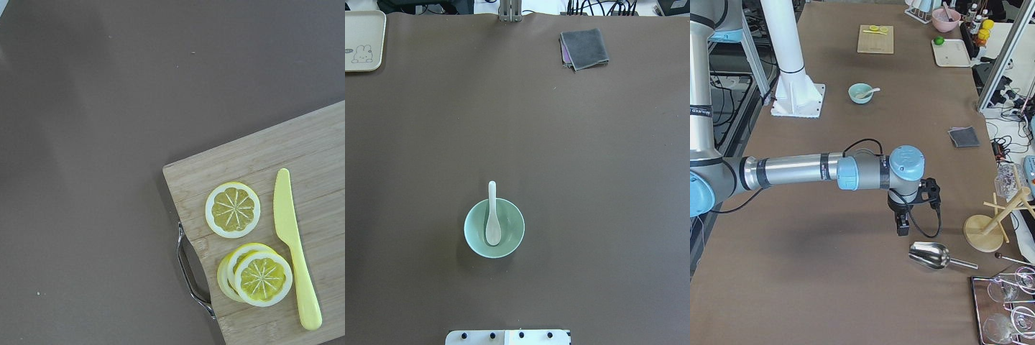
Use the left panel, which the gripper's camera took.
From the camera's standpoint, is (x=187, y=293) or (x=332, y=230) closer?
(x=332, y=230)

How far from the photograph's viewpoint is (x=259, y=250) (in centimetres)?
33.8

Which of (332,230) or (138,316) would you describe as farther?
(138,316)

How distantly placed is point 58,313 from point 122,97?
10.08 inches

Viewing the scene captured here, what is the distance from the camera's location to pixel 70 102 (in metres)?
0.370

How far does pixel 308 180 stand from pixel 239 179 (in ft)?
0.235

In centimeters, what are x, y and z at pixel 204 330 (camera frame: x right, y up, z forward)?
(3.6, -17.9, 37.6)

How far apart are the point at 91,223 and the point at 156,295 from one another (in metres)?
0.109

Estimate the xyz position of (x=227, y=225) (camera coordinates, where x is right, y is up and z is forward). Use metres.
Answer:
(0.058, -0.056, 0.350)

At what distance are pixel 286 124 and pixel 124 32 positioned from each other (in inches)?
7.82

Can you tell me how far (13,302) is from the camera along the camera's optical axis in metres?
0.386

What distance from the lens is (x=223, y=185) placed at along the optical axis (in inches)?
13.73

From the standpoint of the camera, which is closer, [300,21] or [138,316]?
[300,21]

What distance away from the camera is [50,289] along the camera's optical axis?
383 millimetres

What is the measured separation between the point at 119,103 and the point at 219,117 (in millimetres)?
111

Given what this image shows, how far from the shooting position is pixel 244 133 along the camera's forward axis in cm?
36.3

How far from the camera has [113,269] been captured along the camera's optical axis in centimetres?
37.8

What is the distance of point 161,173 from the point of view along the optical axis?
36.9 cm

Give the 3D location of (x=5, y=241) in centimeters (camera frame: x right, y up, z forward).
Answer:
(-18.9, -7.9, 38.2)

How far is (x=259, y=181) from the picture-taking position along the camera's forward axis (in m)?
0.349

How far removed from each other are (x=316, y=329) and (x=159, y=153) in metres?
0.254
